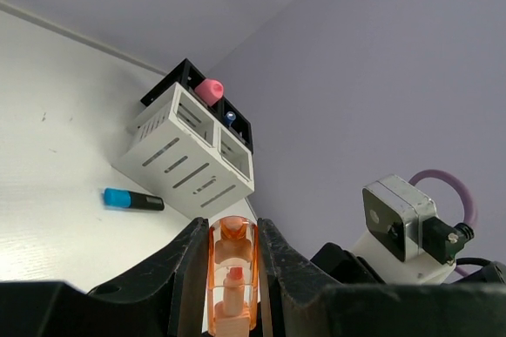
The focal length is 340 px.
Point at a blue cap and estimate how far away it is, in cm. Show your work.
Pixel: (115, 198)
Edge pixels: (103, 196), (131, 199)
Size in pixels = √((131 − 103)² + (199 − 196)²) = 28 px
True size ≈ 3.7 cm
Depth = focal length × true size ÷ size in pixels = 340 × 3.7 ÷ 28 = 44.9 cm
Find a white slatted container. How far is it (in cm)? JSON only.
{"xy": [183, 157], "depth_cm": 50.6}
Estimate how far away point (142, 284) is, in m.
0.077
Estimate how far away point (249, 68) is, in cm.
88.8
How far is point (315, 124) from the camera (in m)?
0.802
